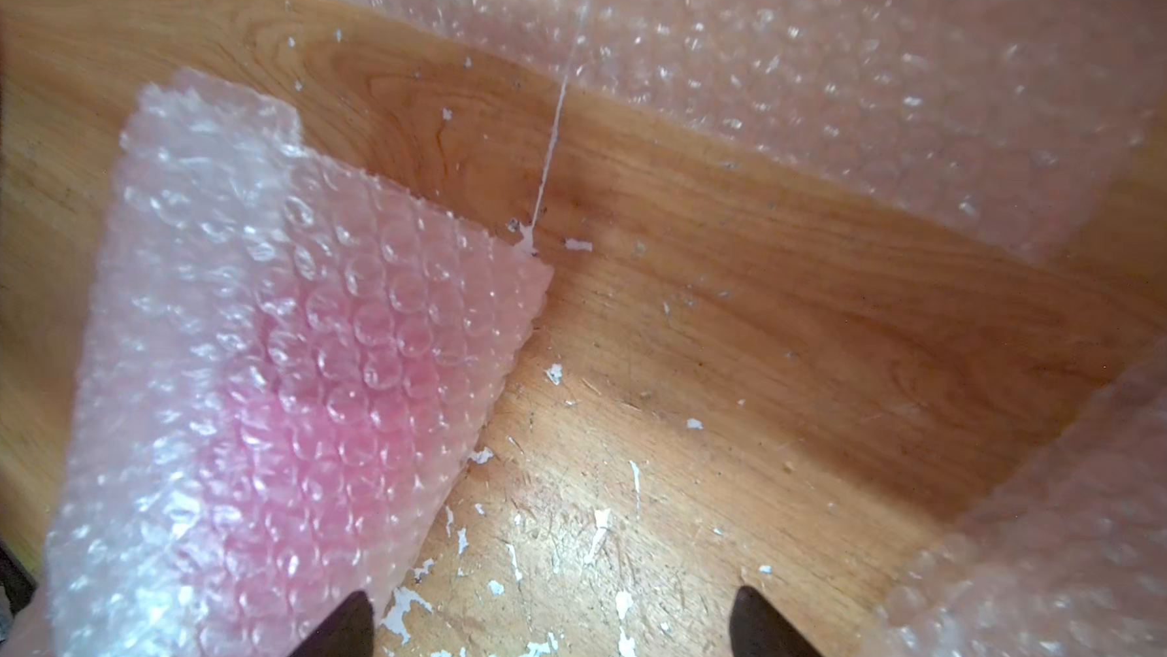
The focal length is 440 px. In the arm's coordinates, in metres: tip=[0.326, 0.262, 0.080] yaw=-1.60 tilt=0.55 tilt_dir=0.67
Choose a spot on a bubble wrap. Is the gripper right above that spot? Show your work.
Bubble wrap: pixel (1032, 643)
Spot straight below the gripper: (624, 514)
Gap right in the image: about 0.109 m
Gap up in the image: about -0.017 m
Image right, in the arm's axes = (cos(yaw), sin(yaw)) = (cos(-1.60), sin(-1.60)) = (-0.029, -1.000)
Image up, in the arm's axes = (-sin(yaw), cos(yaw)) = (1.000, -0.029)
Move = gap right * image right + gap up * image up = 0.109 * (-0.029, -1.000) + (-0.017) * (1.000, -0.029) = (-0.020, -0.109) m
New position = tip + move = (0.326, 0.262) + (-0.020, -0.109) = (0.306, 0.153) m
Length of the move = sqrt((-0.020)^2 + (-0.109)^2) = 0.111 m
Lined up (within 0.02 m)? 0.111 >= 0.02, so no
